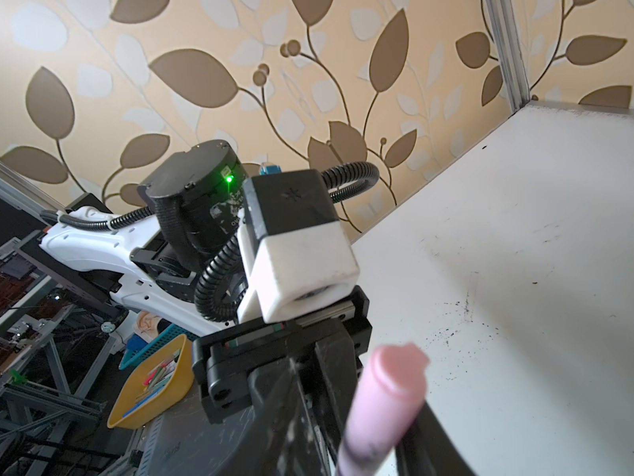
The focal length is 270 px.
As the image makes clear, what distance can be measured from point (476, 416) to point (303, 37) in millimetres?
671

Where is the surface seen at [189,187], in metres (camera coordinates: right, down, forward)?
(-0.074, -0.028, 0.165)

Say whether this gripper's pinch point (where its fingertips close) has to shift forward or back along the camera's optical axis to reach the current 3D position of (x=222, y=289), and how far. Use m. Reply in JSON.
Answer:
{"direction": "forward", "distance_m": 0.064}

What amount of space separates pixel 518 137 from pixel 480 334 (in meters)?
0.452

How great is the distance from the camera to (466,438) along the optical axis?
0.305m

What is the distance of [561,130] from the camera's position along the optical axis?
0.488 m

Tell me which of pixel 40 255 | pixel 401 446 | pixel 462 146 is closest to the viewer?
pixel 401 446

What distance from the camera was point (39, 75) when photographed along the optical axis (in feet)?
1.723

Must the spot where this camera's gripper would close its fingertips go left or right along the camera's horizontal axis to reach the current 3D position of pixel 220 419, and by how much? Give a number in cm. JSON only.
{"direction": "left", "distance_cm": 6.1}

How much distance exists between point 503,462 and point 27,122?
2.952ft

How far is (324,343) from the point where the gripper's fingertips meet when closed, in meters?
0.049

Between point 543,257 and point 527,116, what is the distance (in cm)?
40.3

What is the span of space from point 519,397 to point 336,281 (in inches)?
13.60

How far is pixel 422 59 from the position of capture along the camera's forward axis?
59.1 centimetres

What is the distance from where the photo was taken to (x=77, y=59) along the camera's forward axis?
52.1 cm

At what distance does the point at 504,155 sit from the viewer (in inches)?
21.52

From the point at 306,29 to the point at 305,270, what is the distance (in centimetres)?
60.7

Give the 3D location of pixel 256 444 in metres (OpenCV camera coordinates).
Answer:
(-0.013, 0.044, 0.065)

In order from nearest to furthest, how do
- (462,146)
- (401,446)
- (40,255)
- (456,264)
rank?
(401,446)
(40,255)
(456,264)
(462,146)

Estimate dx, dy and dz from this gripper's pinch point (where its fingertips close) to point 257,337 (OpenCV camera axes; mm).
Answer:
(-40, 1, 51)

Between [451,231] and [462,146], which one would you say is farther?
[462,146]

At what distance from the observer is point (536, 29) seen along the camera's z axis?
1.688 ft

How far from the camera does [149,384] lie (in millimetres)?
819

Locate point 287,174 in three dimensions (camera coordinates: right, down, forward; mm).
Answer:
(-11, -23, 103)

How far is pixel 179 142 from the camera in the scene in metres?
0.604

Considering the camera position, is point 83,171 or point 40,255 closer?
point 40,255
